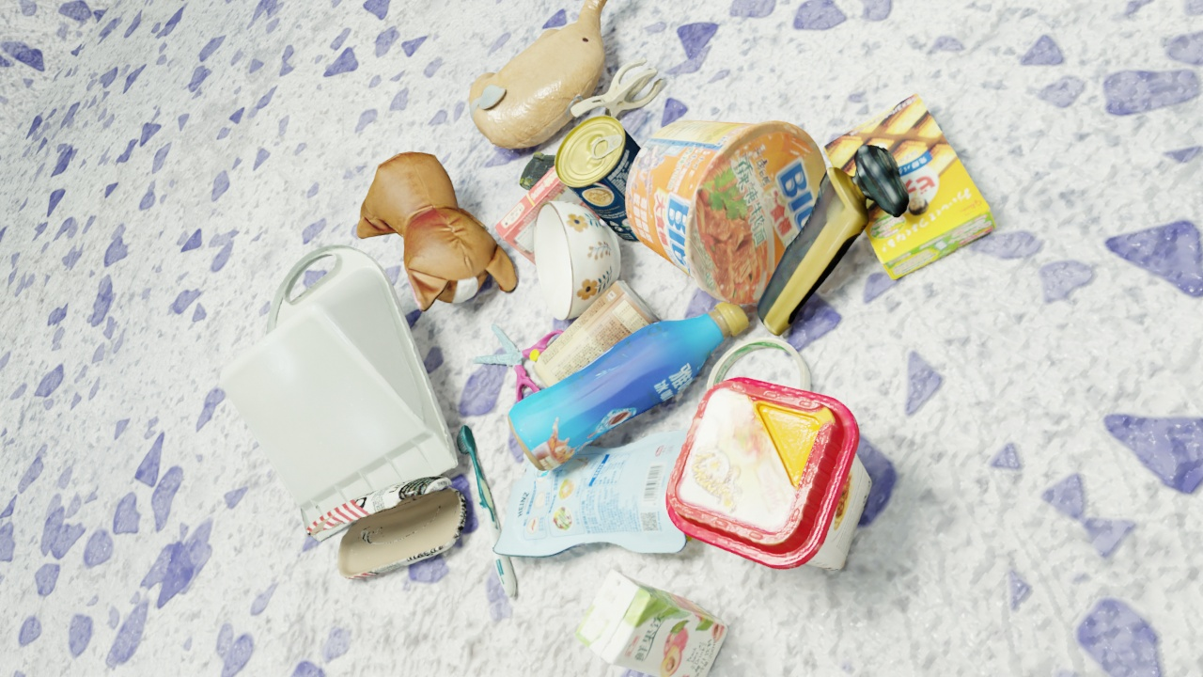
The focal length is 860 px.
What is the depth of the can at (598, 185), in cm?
82.4
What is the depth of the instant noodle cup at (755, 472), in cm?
59.8
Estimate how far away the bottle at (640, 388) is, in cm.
73.6
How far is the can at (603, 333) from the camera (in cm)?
78.7
